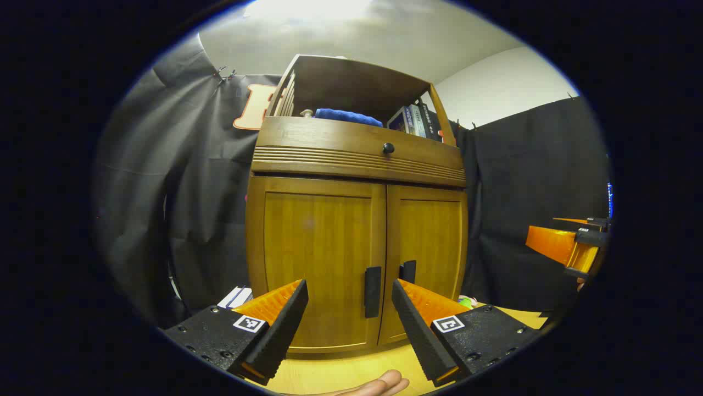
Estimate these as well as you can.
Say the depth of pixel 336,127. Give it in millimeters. 346
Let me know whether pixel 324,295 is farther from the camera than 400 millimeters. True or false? false
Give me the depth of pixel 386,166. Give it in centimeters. 35.7
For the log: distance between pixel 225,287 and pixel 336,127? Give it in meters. 0.756
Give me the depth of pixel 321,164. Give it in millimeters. 318
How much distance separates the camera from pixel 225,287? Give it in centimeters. 48.9
